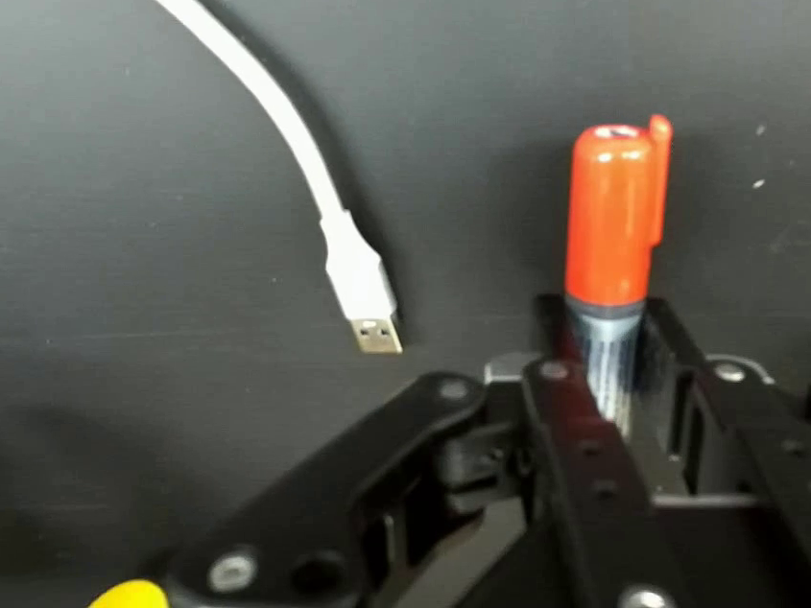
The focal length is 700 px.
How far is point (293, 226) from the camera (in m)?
0.177
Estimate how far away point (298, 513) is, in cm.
9.1
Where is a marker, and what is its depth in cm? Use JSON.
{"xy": [622, 153], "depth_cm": 14.1}
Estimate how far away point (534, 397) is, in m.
0.119
